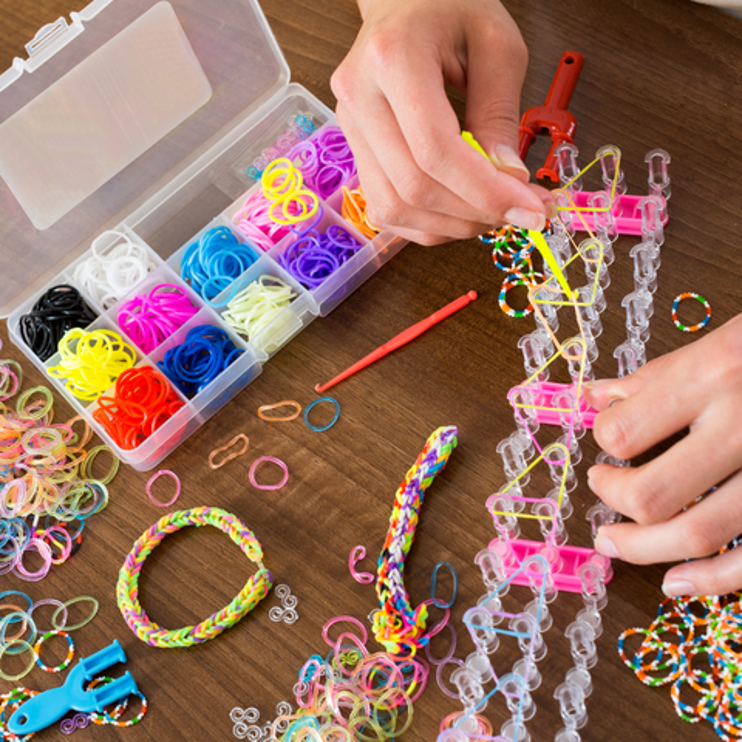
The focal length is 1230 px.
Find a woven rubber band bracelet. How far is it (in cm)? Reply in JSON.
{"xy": [215, 619], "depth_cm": 51.4}
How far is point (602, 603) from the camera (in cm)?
49.1
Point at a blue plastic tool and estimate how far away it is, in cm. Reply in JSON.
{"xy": [74, 693], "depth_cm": 51.3}
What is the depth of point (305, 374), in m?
0.562
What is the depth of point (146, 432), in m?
0.550
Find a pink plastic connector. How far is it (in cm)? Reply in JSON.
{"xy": [560, 574], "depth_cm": 49.8}
